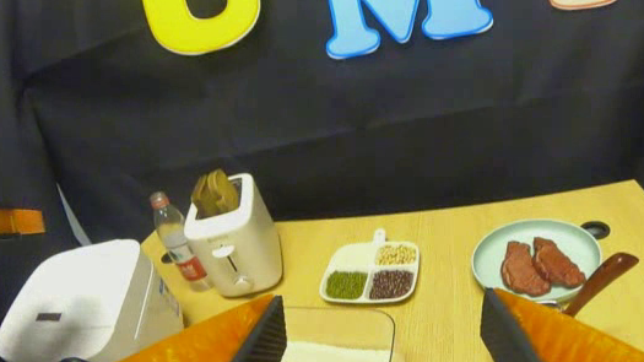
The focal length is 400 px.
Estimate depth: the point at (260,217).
671 millimetres
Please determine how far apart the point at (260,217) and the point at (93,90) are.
630 millimetres
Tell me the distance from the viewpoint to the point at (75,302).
467 millimetres
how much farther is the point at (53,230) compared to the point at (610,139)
293 millimetres
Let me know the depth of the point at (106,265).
524 millimetres
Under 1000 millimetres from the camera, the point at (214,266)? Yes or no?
yes
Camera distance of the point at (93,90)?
886 millimetres
